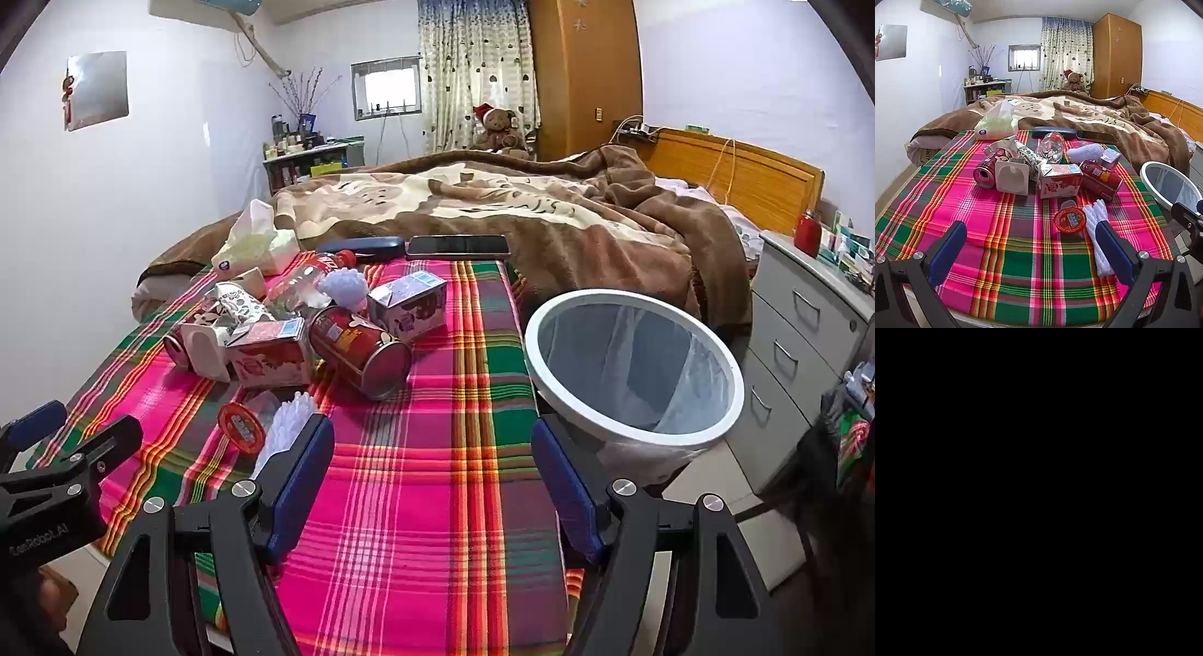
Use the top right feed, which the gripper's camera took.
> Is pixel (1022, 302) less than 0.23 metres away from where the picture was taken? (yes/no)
Yes.
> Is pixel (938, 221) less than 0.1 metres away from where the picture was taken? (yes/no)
No.
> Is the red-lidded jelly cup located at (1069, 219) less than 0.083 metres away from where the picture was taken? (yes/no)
No.
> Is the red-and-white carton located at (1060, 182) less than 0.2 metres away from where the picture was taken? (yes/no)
No.
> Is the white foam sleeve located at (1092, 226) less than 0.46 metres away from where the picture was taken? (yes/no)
Yes.
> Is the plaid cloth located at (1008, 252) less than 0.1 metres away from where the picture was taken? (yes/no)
No.
